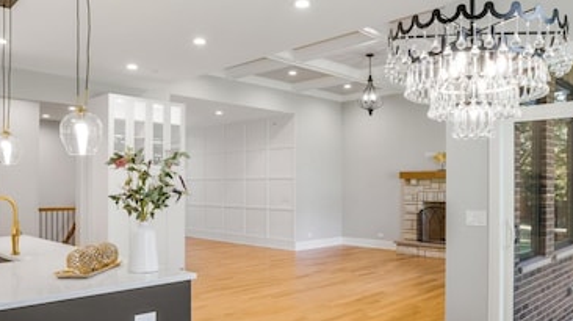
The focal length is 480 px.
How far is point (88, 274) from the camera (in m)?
2.523
